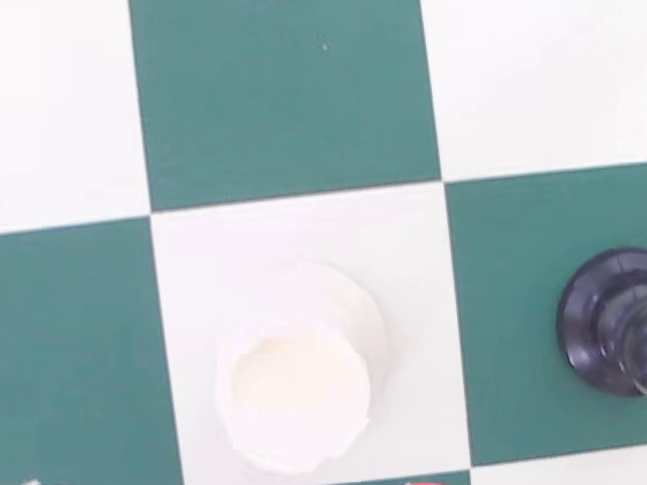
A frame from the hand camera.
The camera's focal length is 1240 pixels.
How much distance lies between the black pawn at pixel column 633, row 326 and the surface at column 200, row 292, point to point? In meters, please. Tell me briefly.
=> 0.056 metres
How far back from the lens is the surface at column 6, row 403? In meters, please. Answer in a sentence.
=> It's 0.160 metres away.
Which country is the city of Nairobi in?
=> Kenya
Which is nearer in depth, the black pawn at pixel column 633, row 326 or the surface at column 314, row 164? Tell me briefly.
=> the black pawn at pixel column 633, row 326
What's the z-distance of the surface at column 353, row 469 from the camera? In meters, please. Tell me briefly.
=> 0.160 metres or so.
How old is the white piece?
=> Can't tell from the photo
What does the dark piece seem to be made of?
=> Shiny plastic, it seems
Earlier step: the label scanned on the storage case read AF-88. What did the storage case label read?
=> The storage case label read AF-88.
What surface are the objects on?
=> They are on a board with green and white squares.
